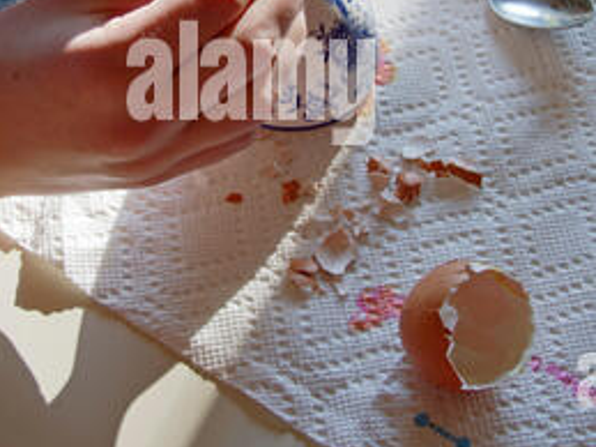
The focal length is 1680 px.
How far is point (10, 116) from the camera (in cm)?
50.2
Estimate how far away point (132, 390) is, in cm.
52.0
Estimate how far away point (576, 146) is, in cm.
55.9
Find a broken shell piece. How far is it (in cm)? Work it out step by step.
Pixel: (468, 326)
Edge pixels: (401, 321), (532, 330)
Size in pixels = √((532 - 401)² + (330 - 321)²) = 131 px
Real size ≈ 4.0 cm
Depth = focal length × real size / size in pixels = 1680 × 4.0 / 131 = 51.3 cm
